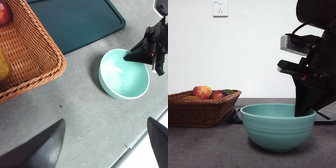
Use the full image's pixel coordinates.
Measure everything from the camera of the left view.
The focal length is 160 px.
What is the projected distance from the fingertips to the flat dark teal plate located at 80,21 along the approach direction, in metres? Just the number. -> 0.346
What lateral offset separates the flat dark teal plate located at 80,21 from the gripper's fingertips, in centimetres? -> left: 7.1
